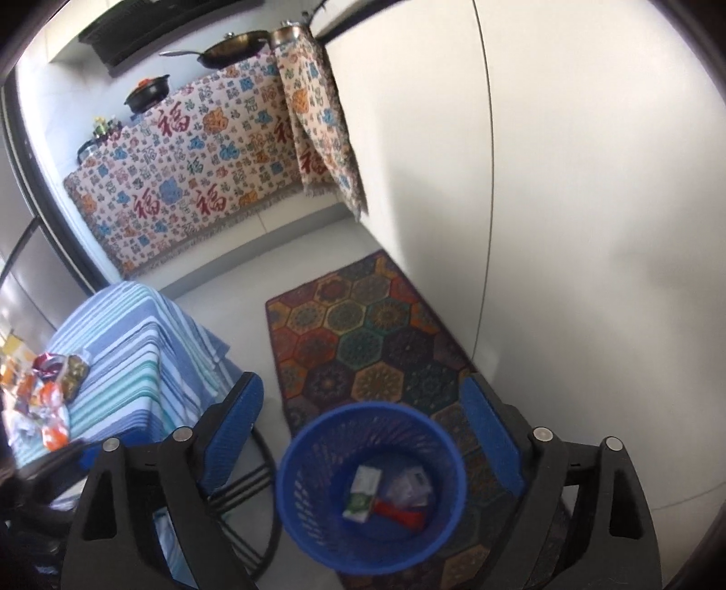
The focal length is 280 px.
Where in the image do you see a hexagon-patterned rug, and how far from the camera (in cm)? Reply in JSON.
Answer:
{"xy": [363, 336], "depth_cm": 75.9}

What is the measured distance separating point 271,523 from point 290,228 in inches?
40.80

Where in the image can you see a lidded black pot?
(147, 93)

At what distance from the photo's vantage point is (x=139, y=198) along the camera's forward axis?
0.730m

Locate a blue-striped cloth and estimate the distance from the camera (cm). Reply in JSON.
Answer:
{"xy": [131, 354], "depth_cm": 25.1}

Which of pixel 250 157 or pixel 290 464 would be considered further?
pixel 250 157

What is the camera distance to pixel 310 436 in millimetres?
360

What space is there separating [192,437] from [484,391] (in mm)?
97

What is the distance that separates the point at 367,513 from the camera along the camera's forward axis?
0.406 m

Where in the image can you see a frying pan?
[231,48]

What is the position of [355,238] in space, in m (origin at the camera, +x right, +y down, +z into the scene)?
(-0.017, -0.242, 1.069)

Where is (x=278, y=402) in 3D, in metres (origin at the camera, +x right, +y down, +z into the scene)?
(-0.212, 0.265, 0.673)

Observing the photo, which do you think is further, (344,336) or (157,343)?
(344,336)

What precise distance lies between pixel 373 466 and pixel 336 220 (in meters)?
0.966

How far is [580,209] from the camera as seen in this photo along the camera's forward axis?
0.583ft

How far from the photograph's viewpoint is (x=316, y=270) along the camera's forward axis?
0.989 meters

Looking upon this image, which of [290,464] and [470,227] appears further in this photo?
[470,227]

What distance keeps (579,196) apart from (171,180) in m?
1.085

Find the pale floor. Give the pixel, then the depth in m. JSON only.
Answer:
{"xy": [254, 282], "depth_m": 1.033}

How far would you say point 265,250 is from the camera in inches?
44.48

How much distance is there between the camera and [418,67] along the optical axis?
268 mm

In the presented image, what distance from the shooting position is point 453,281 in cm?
49.5
